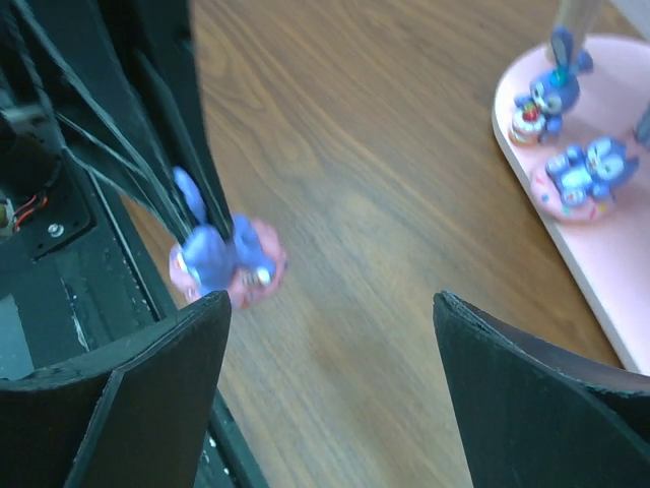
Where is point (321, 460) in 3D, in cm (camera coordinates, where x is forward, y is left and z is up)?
(29.0, 0.9, -15.3)

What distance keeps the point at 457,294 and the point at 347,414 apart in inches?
5.06

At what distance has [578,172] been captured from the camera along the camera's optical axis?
0.292 m

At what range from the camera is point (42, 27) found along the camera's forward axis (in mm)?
119

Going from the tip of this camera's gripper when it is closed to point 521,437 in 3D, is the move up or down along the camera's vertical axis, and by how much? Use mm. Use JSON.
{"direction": "down", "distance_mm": 19}

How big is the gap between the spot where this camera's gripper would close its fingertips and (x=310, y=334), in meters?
0.189

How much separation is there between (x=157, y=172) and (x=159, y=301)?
0.247 metres

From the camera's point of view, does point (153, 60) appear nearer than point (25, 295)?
Yes

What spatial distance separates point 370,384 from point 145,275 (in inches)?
9.17

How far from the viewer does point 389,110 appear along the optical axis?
417 millimetres

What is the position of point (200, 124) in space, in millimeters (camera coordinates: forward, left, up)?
(155, 52, 49)

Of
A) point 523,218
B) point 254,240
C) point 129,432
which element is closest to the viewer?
point 129,432

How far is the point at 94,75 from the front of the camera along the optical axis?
131mm

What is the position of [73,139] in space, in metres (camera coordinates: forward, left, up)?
(0.174, 0.114, 0.049)

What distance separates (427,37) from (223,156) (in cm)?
26.8

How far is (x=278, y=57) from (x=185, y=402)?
46.3 cm

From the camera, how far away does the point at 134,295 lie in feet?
1.211

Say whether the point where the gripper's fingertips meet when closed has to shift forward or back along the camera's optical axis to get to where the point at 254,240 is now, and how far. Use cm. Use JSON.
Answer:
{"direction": "forward", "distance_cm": 3.6}

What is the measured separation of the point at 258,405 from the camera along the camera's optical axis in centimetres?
31.3

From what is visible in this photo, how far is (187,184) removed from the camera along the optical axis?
15.3cm

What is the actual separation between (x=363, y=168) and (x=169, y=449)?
1.085 ft

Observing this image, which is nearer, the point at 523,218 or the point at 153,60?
the point at 153,60

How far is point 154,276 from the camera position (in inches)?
14.83

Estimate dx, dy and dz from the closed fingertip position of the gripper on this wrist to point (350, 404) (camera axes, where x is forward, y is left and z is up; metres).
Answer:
(0.154, -0.015, -0.099)

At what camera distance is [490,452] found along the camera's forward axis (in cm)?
9.4

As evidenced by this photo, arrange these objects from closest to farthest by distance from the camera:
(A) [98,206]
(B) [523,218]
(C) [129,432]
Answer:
1. (C) [129,432]
2. (B) [523,218]
3. (A) [98,206]
